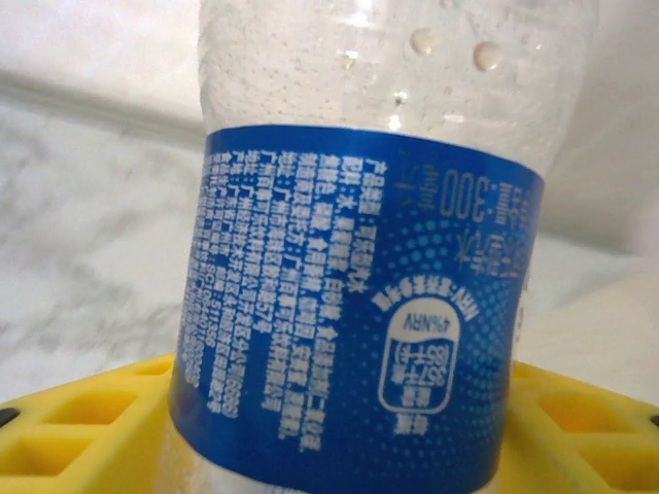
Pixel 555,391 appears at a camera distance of 7.1 cm.
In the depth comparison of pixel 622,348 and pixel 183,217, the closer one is pixel 183,217.
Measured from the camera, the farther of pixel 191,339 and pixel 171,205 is pixel 171,205.
